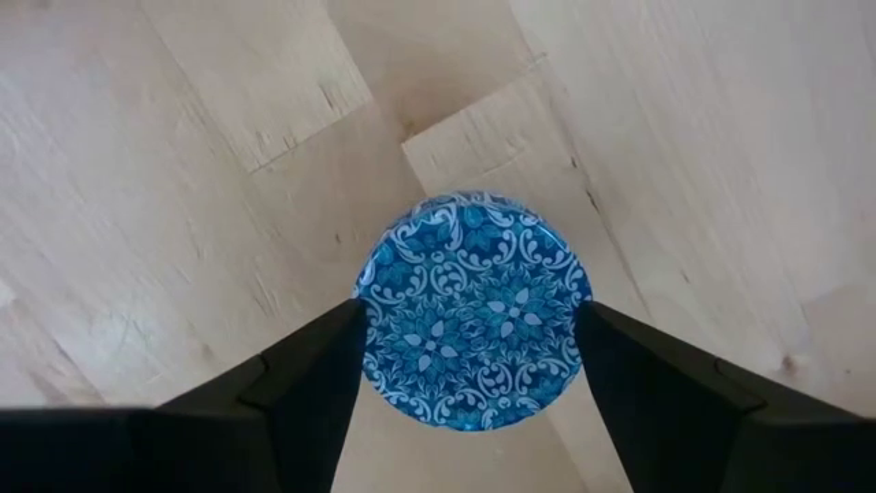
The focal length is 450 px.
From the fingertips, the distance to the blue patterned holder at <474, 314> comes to 0.3 cm.
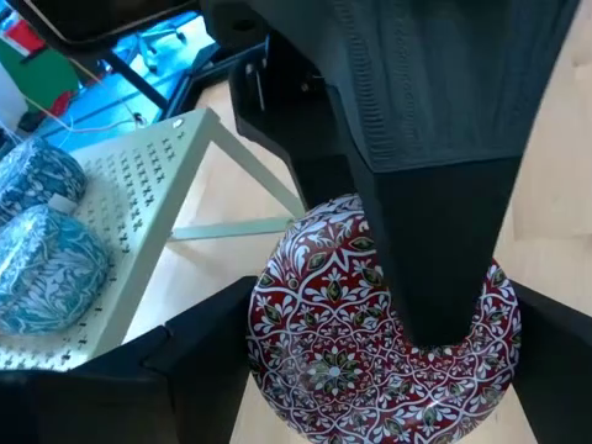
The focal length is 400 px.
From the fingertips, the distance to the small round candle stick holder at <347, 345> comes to 2.4 cm.
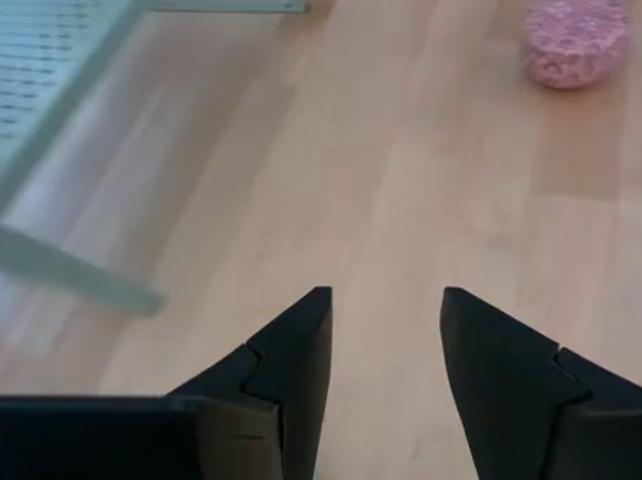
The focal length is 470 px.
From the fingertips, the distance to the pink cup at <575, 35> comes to 26.2 cm.
